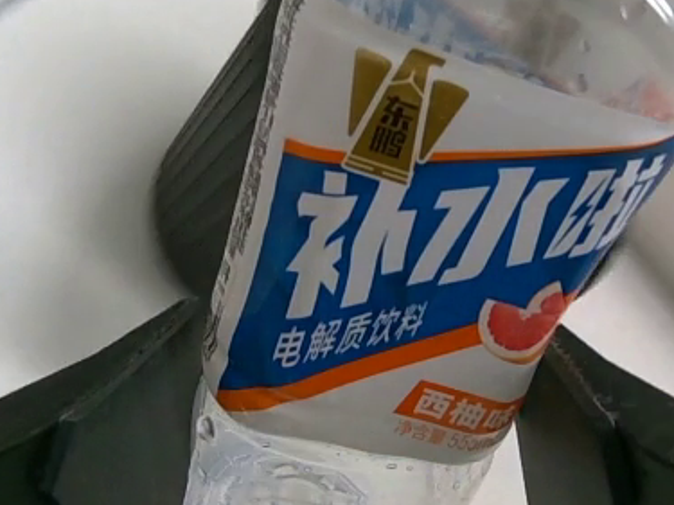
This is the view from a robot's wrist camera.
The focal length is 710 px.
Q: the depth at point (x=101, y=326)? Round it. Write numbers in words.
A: fifty centimetres
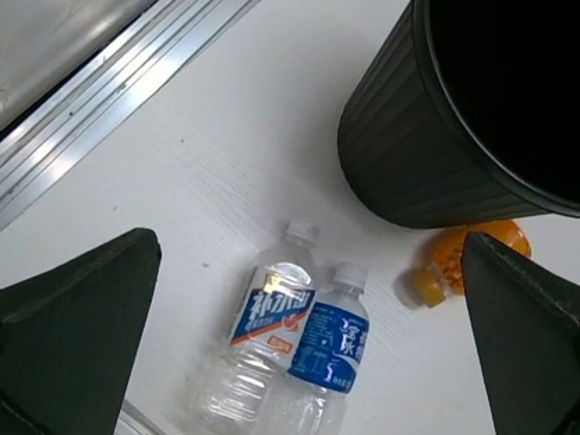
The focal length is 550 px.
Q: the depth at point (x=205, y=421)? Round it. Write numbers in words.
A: fifty-two centimetres
